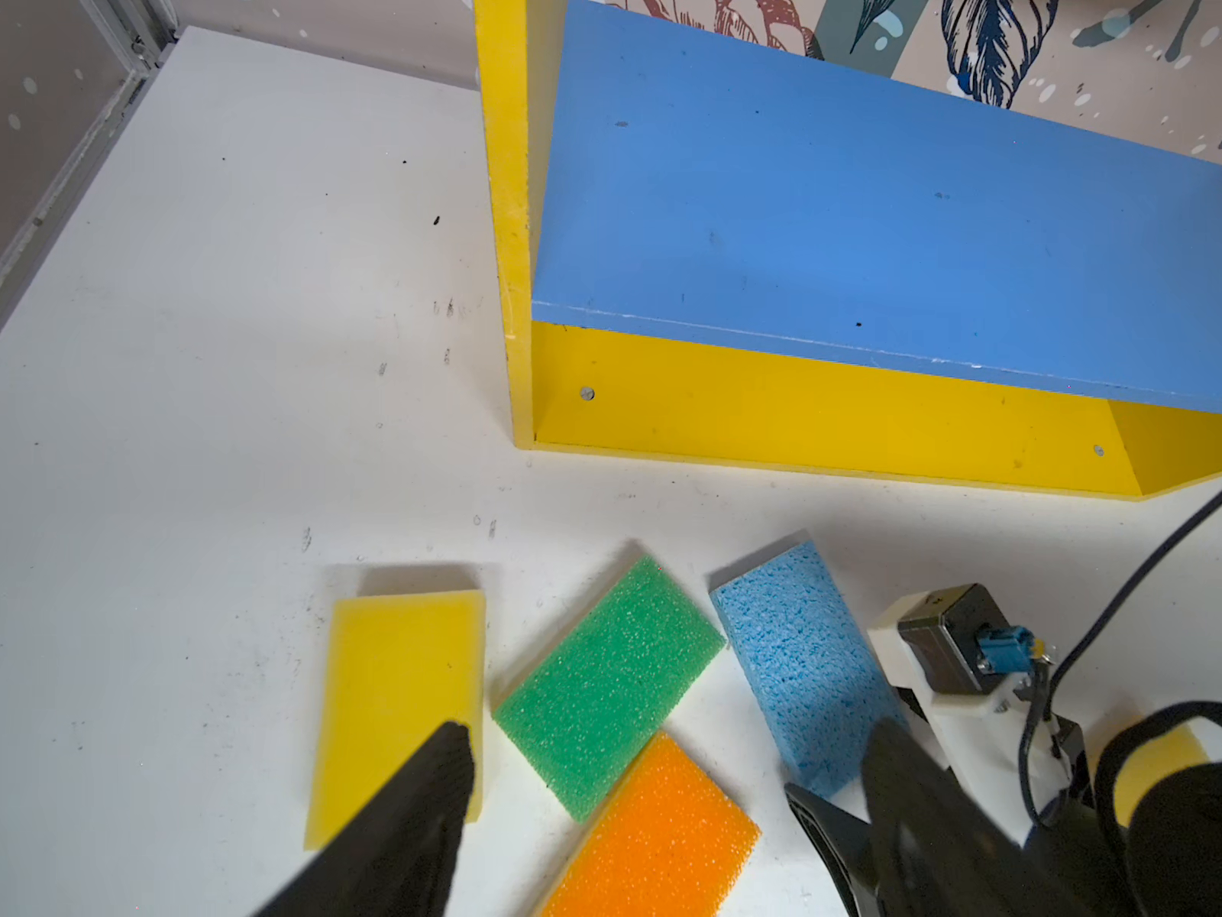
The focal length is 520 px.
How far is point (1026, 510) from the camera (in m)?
0.406
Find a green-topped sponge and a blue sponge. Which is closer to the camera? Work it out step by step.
Green-topped sponge: pixel (588, 708), depth ≈ 26.9 cm
Blue sponge: pixel (822, 692), depth ≈ 30.6 cm
Depths: 26.9 < 30.6
Closer to the camera: green-topped sponge
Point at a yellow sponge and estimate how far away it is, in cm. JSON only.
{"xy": [405, 657], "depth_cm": 25.1}
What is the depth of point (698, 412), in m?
0.362
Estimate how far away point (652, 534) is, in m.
0.334
